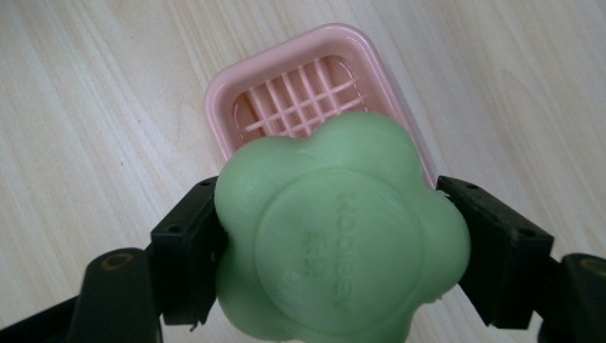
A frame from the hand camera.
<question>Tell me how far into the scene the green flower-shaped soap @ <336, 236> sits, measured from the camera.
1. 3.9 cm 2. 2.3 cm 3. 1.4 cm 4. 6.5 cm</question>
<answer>4</answer>
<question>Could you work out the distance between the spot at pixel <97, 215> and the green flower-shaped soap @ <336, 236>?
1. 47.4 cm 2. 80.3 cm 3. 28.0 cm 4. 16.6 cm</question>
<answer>4</answer>
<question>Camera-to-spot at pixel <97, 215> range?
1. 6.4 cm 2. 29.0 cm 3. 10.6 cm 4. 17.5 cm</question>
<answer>4</answer>
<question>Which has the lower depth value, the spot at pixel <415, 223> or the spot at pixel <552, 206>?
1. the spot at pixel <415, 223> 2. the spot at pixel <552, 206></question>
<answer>1</answer>
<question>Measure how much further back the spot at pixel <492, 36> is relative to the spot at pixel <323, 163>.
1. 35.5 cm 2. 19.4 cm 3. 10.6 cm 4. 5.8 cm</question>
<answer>3</answer>
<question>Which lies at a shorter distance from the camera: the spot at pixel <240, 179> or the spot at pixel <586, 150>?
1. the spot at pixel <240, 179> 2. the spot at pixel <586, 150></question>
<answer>1</answer>
